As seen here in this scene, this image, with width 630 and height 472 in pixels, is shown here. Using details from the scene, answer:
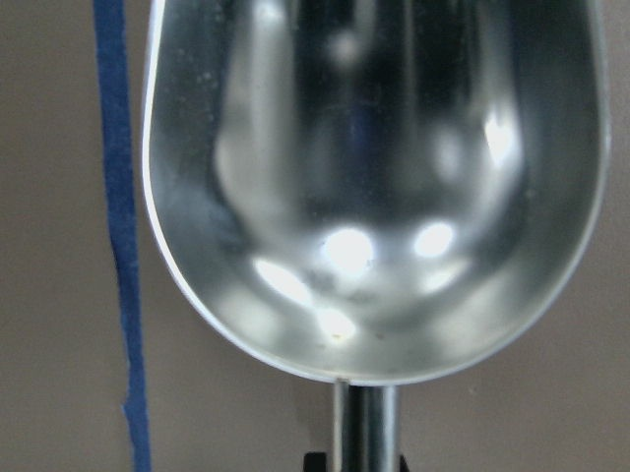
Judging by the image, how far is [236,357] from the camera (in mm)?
163

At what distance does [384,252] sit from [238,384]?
7.8 centimetres

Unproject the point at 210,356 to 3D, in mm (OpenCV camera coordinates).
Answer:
(-38, 44, 163)

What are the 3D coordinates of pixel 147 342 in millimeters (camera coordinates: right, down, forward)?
(-61, 39, 163)

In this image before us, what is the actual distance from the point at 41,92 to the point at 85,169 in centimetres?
2.7

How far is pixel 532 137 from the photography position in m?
0.128

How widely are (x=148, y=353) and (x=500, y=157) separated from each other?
0.135 meters

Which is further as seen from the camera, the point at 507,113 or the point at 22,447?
the point at 22,447

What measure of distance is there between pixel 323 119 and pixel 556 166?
0.067 meters

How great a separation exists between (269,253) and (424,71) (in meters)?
0.067

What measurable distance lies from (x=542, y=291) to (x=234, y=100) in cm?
10.0

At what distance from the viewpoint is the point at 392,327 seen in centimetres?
12.3

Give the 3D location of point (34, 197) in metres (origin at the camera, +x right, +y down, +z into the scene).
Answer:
(-0.095, -0.013, 0.153)

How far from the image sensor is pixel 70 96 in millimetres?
145

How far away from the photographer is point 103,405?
0.558 ft

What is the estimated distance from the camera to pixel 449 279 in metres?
0.127

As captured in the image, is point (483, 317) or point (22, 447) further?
point (22, 447)

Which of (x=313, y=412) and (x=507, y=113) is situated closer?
(x=507, y=113)

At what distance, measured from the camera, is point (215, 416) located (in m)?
0.169

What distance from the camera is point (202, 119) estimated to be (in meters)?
0.125

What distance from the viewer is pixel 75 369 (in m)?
0.167
